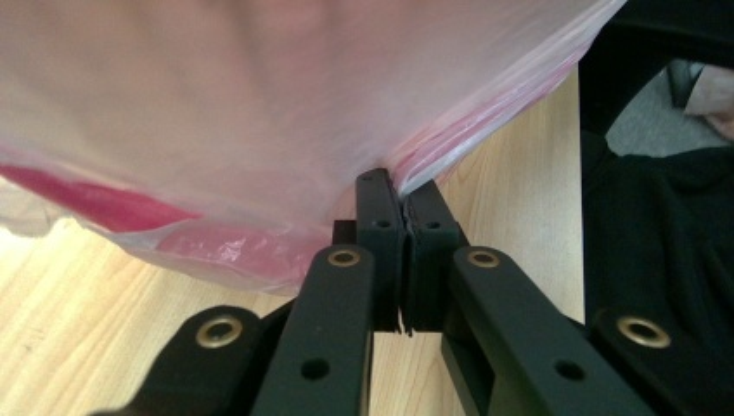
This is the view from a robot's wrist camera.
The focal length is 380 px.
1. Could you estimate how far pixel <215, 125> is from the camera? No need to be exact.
6 inches.
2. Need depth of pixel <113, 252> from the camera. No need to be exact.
11 inches.
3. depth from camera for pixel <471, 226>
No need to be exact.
12 inches.
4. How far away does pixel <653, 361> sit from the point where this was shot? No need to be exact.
2 inches.
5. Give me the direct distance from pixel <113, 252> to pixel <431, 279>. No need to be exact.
11 inches.
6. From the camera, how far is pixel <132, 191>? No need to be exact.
6 inches.
